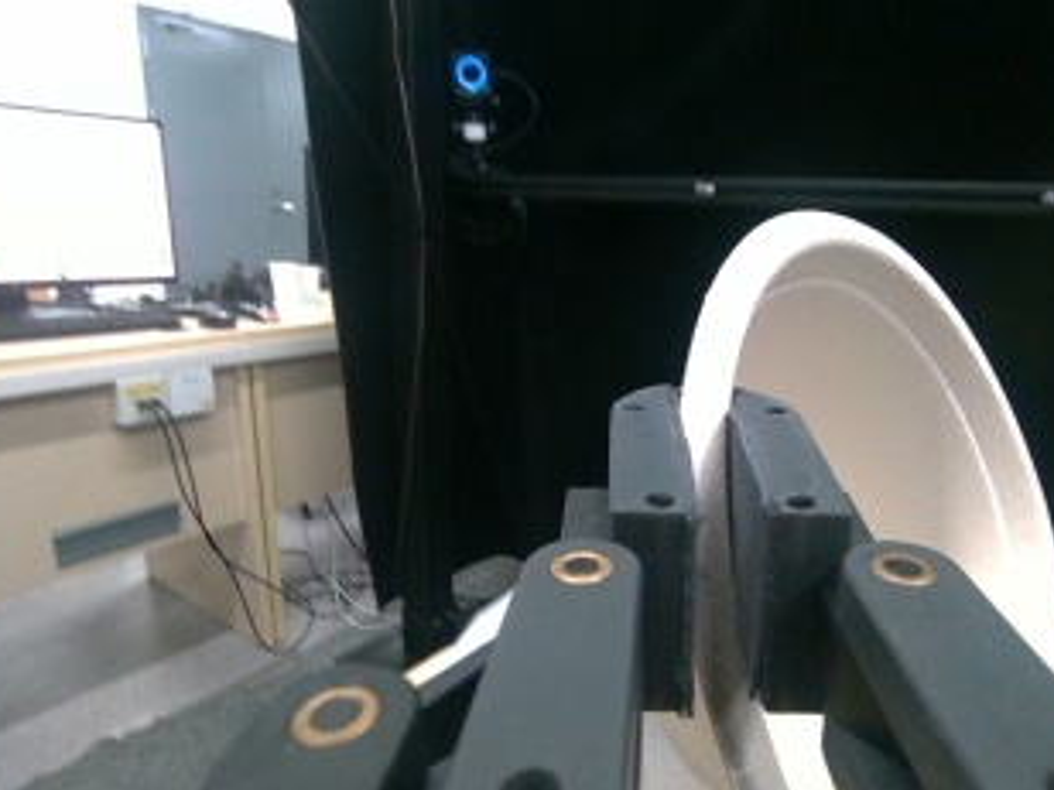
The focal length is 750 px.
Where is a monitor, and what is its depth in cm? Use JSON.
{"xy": [32, 182], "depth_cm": 145.6}
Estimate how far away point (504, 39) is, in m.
1.41
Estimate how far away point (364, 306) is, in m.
1.41
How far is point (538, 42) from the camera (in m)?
1.38
